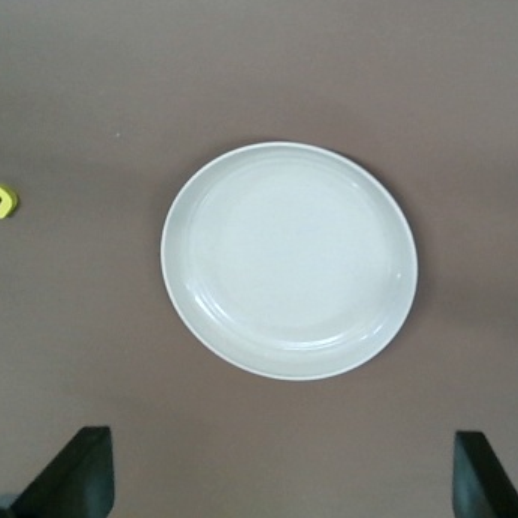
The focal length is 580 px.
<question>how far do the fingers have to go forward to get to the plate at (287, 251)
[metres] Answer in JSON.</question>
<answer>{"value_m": 0.302}</answer>
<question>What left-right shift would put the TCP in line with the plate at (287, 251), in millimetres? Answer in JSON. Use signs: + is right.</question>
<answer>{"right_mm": -17}</answer>
